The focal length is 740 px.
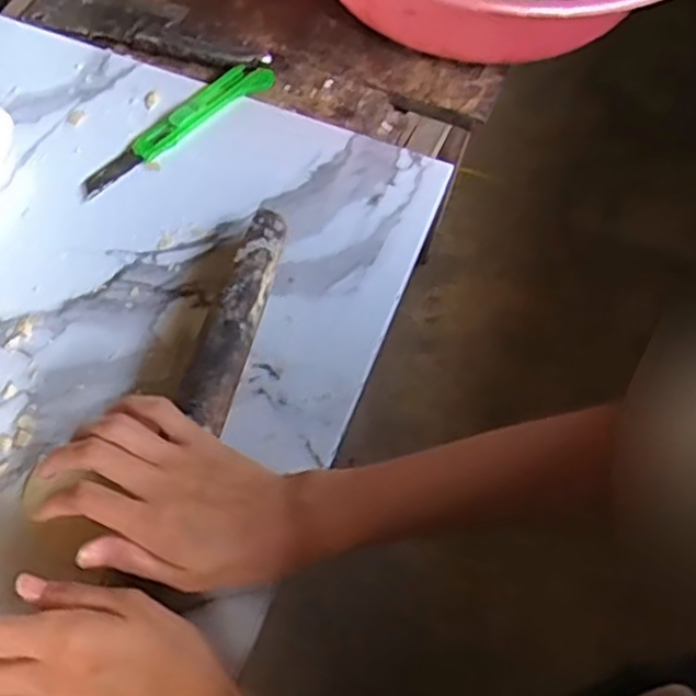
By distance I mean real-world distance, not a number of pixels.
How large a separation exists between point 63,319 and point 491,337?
3.956ft

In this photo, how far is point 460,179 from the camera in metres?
1.732

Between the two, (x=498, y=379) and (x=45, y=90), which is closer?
(x=45, y=90)

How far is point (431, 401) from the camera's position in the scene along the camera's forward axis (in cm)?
154.1

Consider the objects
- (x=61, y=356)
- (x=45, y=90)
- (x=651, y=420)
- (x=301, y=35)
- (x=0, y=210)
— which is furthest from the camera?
(x=651, y=420)

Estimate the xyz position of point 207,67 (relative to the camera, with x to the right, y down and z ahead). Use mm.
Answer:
(-125, -252, 636)

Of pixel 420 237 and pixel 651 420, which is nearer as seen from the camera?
pixel 420 237

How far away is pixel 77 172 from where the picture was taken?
55.7cm

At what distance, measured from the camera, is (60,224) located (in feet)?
1.749

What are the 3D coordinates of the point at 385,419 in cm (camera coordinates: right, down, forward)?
(7.0, 13.7, 151.2)

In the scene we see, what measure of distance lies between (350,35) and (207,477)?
0.467 metres

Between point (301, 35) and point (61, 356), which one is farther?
point (301, 35)

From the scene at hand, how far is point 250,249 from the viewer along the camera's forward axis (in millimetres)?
497

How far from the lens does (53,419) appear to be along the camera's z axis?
462 millimetres

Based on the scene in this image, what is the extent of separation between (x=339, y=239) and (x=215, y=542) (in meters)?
0.255

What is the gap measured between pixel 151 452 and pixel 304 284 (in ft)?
0.604

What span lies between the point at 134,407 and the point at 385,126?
0.362 m

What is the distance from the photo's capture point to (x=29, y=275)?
51.0 centimetres

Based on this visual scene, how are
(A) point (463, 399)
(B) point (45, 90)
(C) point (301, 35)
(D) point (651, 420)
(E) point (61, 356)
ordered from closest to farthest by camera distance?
(E) point (61, 356), (B) point (45, 90), (C) point (301, 35), (A) point (463, 399), (D) point (651, 420)

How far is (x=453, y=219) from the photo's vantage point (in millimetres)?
1669

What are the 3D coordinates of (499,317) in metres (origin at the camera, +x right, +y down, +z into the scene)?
(0.310, -0.068, 1.596)

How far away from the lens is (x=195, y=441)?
0.413m

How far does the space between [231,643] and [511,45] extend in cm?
49.8
